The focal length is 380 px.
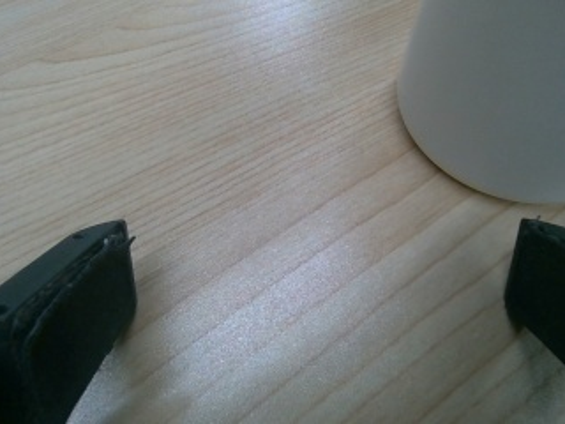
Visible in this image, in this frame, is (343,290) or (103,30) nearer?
(343,290)

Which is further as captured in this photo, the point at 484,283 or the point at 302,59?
the point at 302,59

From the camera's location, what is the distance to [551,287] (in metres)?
0.078

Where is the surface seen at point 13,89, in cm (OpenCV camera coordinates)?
(-9.4, -4.3, 13.2)

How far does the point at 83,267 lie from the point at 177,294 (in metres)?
0.039

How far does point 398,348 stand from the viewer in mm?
100

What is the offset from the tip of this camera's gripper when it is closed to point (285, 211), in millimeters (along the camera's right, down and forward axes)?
(-8, -8, 3)

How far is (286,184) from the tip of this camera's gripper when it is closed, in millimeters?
19

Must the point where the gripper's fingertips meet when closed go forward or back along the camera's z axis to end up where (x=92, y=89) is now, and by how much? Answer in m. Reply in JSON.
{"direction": "forward", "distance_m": 0.019}

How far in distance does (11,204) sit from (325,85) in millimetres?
108

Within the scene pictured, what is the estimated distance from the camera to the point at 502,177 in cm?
11.1

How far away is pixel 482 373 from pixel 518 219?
0.159ft

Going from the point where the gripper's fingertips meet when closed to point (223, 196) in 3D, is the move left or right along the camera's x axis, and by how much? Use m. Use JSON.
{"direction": "left", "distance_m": 0.027}

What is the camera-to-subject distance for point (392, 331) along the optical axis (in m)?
0.102

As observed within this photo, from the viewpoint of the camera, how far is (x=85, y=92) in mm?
131

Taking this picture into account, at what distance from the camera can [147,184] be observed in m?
0.118

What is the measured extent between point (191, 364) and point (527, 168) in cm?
10.4

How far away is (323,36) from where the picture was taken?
0.482 ft

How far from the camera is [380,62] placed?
0.142m

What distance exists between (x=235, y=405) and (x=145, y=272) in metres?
0.043

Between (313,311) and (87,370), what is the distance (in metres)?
0.056

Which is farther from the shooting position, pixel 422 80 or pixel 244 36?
pixel 244 36

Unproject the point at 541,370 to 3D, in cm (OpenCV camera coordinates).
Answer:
(6.7, 4.1, 9.9)

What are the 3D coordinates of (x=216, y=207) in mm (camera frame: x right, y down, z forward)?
(-20, -1, 116)

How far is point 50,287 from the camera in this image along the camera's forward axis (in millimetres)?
61
